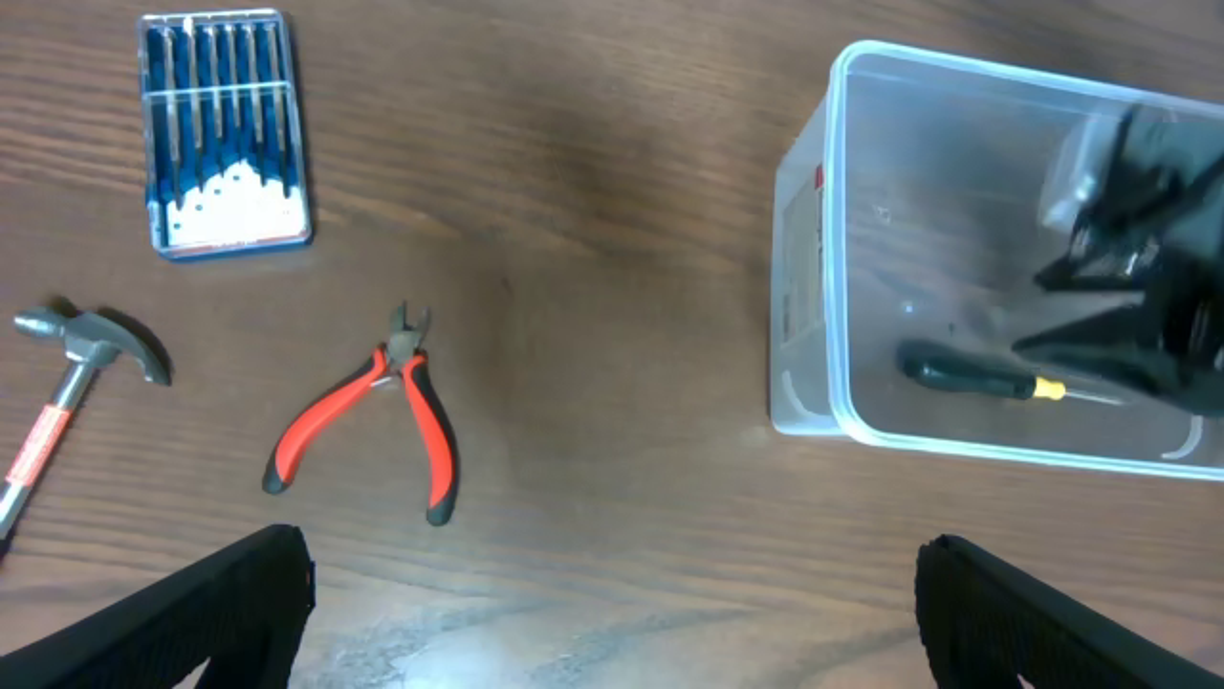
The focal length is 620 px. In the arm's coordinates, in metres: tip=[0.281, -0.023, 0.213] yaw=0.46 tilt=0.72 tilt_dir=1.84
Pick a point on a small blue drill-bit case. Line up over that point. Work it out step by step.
Small blue drill-bit case: pixel (222, 131)
Where the gripper would land: (537, 521)
Gap right in the picture ≈ -0.172 m
Gap up in the picture ≈ 0.193 m
Picture right, in the arm's axes = (cos(yaw), sin(yaw)) = (cos(0.46), sin(0.46)) = (0.896, 0.444)
Picture up, in the arm's axes = (-sin(yaw), cos(yaw)) = (-0.444, 0.896)
Move = gap right * picture right + gap up * picture up = -0.172 * (0.896, 0.444) + 0.193 * (-0.444, 0.896) = (-0.240, 0.097) m
Goal = tip + move = (0.281, -0.023) + (-0.240, 0.097) = (0.041, 0.074) m
Length of the move = sqrt((-0.240)^2 + 0.097^2) = 0.259 m
Lined up before the move (within 0.02 m)? 0.259 >= 0.02, so no
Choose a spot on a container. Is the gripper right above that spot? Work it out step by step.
Container: pixel (938, 268)
Where the gripper would land: (537, 521)
Gap right in the picture ≈ 0.231 m
Gap up in the picture ≈ 0.147 m
Picture right, in the arm's axes = (cos(yaw), sin(yaw)) = (cos(0.46), sin(0.46)) = (0.896, 0.444)
Picture up, in the arm's axes = (-sin(yaw), cos(yaw)) = (-0.444, 0.896)
Move = gap right * picture right + gap up * picture up = 0.231 * (0.896, 0.444) + 0.147 * (-0.444, 0.896) = (0.142, 0.234) m
Goal = tip + move = (0.281, -0.023) + (0.142, 0.234) = (0.423, 0.211) m
Length of the move = sqrt(0.142^2 + 0.234^2) = 0.274 m
Lined up (within 0.02 m)? 0.274 >= 0.02, so no
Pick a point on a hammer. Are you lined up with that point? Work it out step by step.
Hammer: pixel (77, 374)
Where the gripper would land: (537, 521)
Gap right in the picture ≈ -0.215 m
Gap up in the picture ≈ 0.063 m
Picture right, in the arm's axes = (cos(yaw), sin(yaw)) = (cos(0.46), sin(0.46)) = (0.896, 0.444)
Picture up, in the arm's axes = (-sin(yaw), cos(yaw)) = (-0.444, 0.896)
Move = gap right * picture right + gap up * picture up = -0.215 * (0.896, 0.444) + 0.063 * (-0.444, 0.896) = (-0.221, -0.039) m
Goal = tip + move = (0.281, -0.023) + (-0.221, -0.039) = (0.060, -0.062) m
Length of the move = sqrt((-0.221)^2 + (-0.039)^2) = 0.224 m
Lined up (within 0.02 m)? 0.224 >= 0.02, so no
